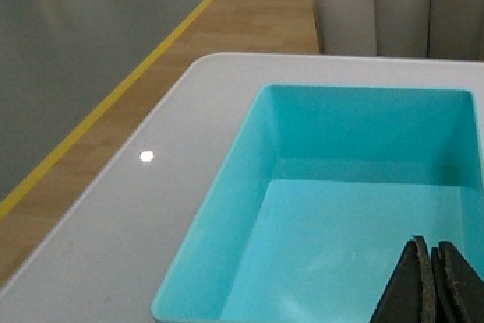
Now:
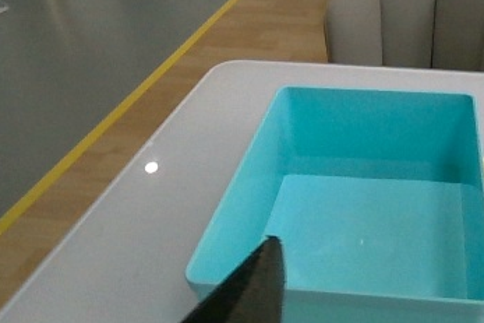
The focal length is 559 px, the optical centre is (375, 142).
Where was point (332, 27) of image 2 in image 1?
[323, 14]
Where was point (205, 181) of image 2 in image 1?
[185, 187]
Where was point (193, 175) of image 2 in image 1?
[172, 181]
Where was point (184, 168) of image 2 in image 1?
[163, 173]
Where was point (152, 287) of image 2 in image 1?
[125, 310]
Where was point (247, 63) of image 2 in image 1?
[233, 55]
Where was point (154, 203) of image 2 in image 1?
[129, 214]
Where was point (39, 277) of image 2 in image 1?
[2, 301]
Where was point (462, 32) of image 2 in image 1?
[460, 18]
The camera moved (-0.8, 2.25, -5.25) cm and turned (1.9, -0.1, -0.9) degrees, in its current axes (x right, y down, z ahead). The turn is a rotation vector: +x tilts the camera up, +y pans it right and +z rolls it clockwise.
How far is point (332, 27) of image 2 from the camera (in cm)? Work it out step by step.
In image 1: (323, 14)
Lens distortion: small
With the camera's turn undone = (323, 14) rotated by (-1.9, 0.1, 0.9) degrees = (326, 33)
Parallax in x = 326 - 332 = -6 px, too small to triangulate
Depth ≈ 100.9 cm
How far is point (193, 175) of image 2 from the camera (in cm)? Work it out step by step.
In image 1: (172, 181)
Lens distortion: small
With the camera's turn undone = (172, 181) rotated by (-1.9, 0.1, 0.9) degrees = (172, 196)
Parallax in x = 172 - 193 = -21 px
Pixels from centre = 172 - 375 = -203 px
Depth = (focal length * move right - pixels from centre * move ahead) / parallax = (559 * (-0.8) - (-203) * (-5.25)) / (-21) = (-447.2 - 1065.75) / (-21) = -1512.95 / (-21) = 72.0 cm
